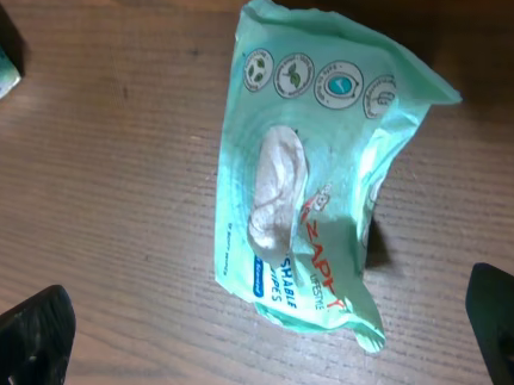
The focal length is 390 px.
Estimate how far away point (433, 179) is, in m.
0.143
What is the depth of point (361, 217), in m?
0.142
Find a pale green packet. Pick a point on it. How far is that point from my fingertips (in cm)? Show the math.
Where the fingertips would meet: at (258, 310), depth ≈ 9.5 cm
Pale green packet: at (355, 93), depth ≈ 11.0 cm
Forward = object depth - fingertip depth = 11.0 - 9.5 = 1.5 cm
Right of the fingertips ≈ 2.8 cm
Down from the fingertips ≈ -5.6 cm
Total distance = √(forward² + right² + down²) = √(1.5² + 2.8² + (-5.6)²) = 6.4 cm
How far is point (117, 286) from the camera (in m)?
0.200
